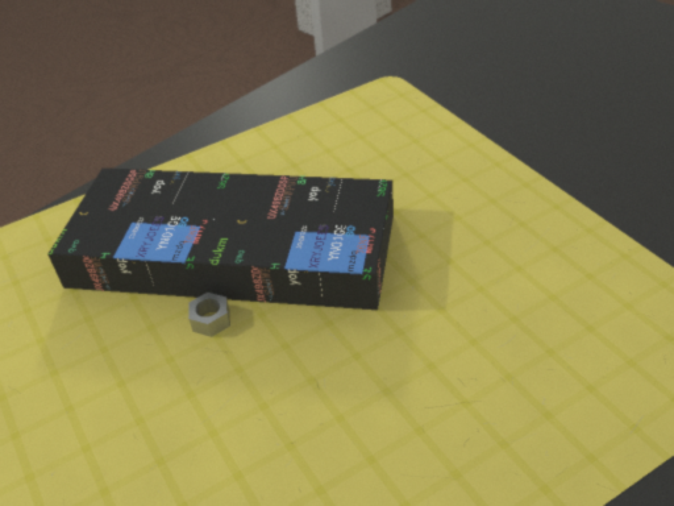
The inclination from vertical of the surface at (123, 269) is 0°.
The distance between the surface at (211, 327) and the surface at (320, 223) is 10.4 cm.
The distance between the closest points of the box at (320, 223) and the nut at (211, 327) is 0.6 cm.
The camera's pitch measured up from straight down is 47°.
